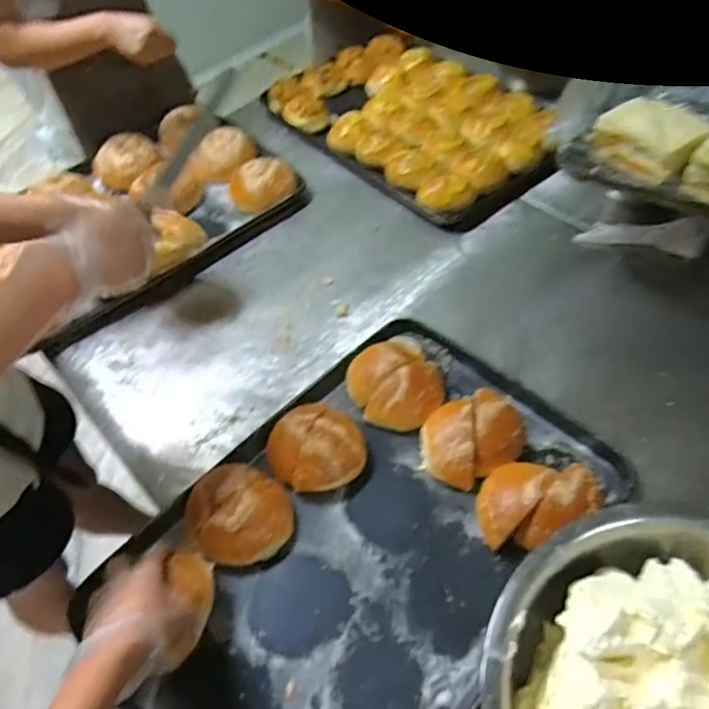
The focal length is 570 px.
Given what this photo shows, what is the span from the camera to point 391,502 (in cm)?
72.6

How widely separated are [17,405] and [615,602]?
80.7 cm

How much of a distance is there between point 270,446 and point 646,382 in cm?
53.1

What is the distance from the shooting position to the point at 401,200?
104.1cm

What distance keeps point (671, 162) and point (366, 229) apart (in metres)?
0.49

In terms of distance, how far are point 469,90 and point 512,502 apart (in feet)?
2.90

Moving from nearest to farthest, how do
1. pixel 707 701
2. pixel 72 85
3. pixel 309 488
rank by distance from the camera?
pixel 707 701 < pixel 309 488 < pixel 72 85

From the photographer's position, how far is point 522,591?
1.779ft

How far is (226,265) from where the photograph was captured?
1.00m

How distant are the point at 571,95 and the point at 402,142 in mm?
319

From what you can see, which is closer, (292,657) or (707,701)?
(707,701)

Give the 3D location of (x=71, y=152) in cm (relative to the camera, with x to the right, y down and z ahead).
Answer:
(-65.3, -46.6, 130.6)

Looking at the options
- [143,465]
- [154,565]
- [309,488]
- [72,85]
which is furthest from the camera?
[72,85]

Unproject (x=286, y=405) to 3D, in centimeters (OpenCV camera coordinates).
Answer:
(-9.8, 7.3, 81.2)

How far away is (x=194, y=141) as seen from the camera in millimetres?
1142

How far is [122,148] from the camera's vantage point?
44.16 inches

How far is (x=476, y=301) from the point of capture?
2.951 ft

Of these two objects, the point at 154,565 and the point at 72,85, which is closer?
the point at 154,565

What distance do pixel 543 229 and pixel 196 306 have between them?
1.991ft

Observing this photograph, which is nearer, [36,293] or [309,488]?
[36,293]

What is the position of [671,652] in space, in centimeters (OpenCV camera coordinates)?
(28.5, 26.7, 50.7)

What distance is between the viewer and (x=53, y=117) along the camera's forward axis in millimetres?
1241

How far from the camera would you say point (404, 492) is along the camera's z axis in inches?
28.87
